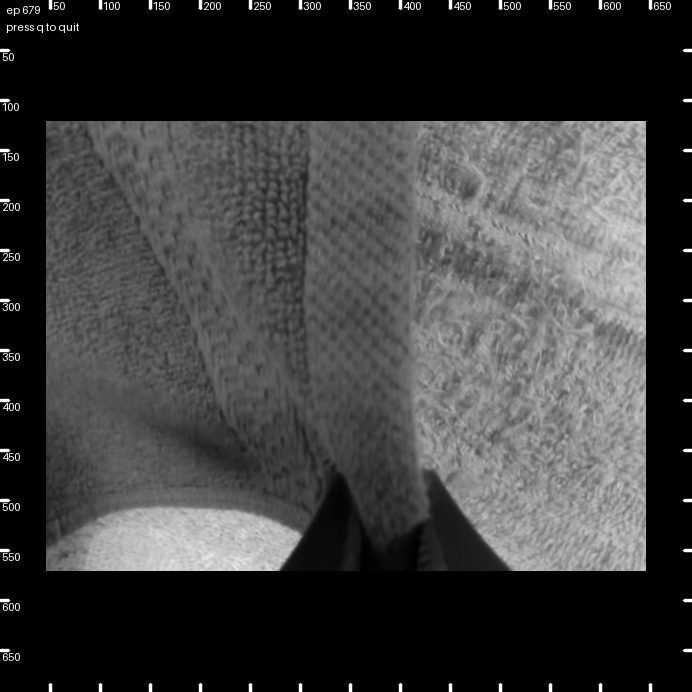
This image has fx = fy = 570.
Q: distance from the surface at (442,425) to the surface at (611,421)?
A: roughly 5.5cm
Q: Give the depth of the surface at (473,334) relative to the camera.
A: roughly 17.8cm
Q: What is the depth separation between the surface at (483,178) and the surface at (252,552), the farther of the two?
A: roughly 2.8cm
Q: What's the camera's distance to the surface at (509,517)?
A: roughly 19.5cm
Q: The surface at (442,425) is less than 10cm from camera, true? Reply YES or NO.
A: NO
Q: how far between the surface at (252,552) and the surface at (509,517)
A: roughly 8.8cm
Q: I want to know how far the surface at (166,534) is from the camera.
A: roughly 19.0cm
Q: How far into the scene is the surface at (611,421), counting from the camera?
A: roughly 18.6cm
